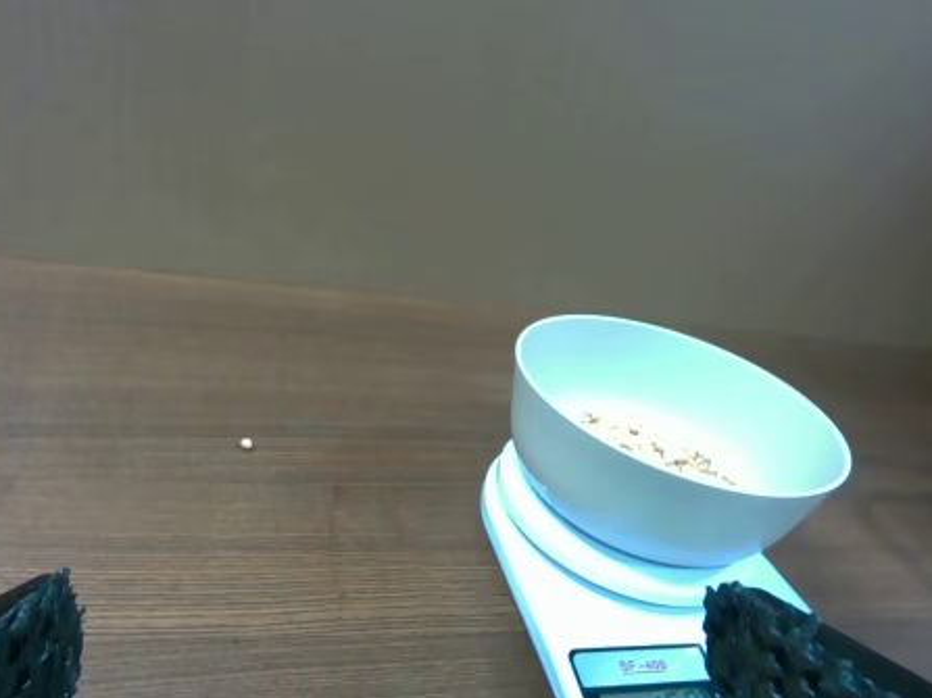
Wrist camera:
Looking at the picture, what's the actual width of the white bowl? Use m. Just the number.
0.136

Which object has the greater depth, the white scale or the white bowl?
white bowl

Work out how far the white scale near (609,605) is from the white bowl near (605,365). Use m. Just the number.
0.157

